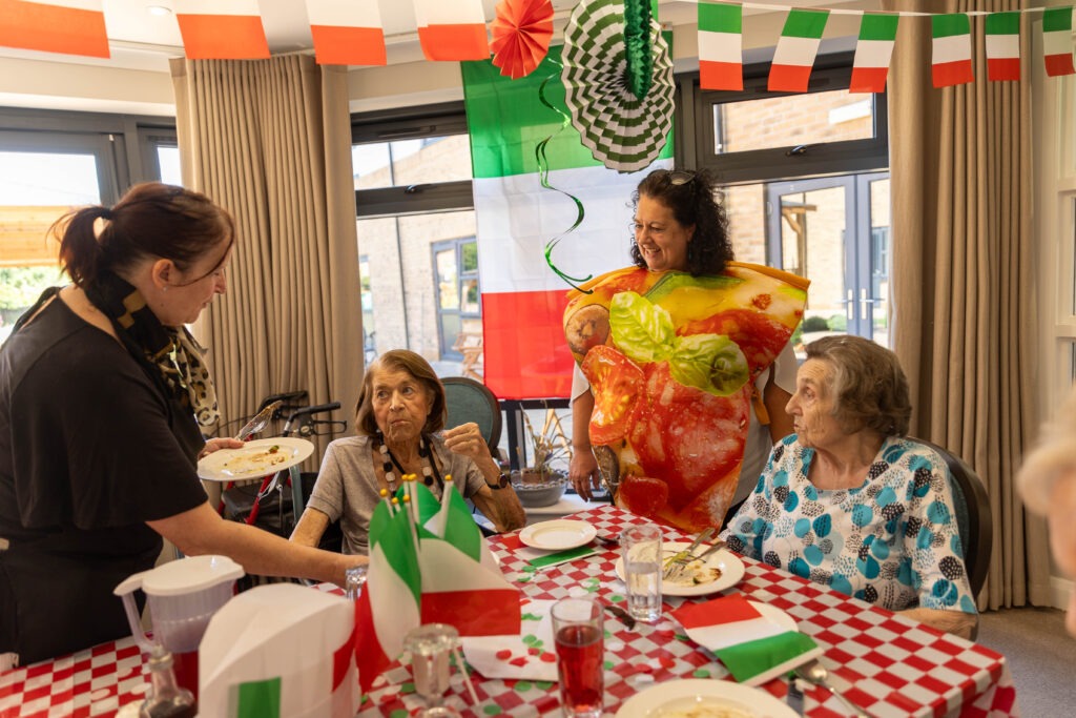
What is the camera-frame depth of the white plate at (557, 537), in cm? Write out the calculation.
Edges: (519, 539), (597, 531)
Physical span across the view ≈ 17.6 cm
Span in the image = √((597 - 519)² + (539 - 531)²) = 78 px
Focal length ≈ 730 px
Depth = focal length · physical span / span in the image = 730 · 17.6 / 78 = 164.7 cm
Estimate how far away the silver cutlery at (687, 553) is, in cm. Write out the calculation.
Edges: (662, 574), (711, 538)
Physical span across the view ≈ 12.0 cm
Span in the image = √((711 - 662)² + (574 - 538)²) = 61 px
Depth = focal length · physical span / span in the image = 730 · 12.0 / 61 = 143.6 cm
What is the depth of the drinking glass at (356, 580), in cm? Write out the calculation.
Edges: (357, 566), (355, 600)
Physical span across the view ≈ 5.7 cm
Span in the image = √((357 - 355)² + (600 - 566)²) = 34 px
Depth = focal length · physical span / span in the image = 730 · 5.7 / 34 = 122.4 cm
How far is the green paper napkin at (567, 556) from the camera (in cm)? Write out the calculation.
Edges: (528, 565), (597, 549)
Physical span across the view ≈ 15.0 cm
Span in the image = √((597 - 528)² + (565 - 549)²) = 71 px
Depth = focal length · physical span / span in the image = 730 · 15.0 / 71 = 154.2 cm
